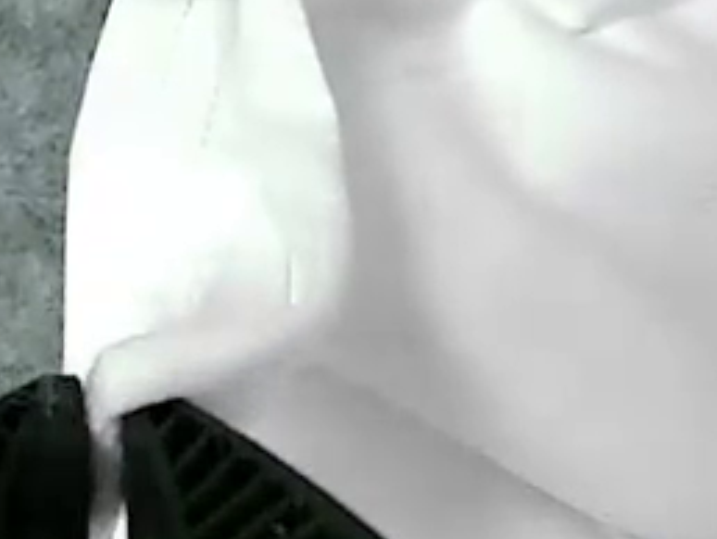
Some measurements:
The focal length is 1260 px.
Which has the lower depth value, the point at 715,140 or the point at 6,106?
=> I'd say the point at 715,140.
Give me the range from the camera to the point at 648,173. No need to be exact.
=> About 18 cm.
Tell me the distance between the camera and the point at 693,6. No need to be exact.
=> Around 19 cm.
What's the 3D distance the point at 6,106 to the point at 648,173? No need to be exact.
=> ~10 cm
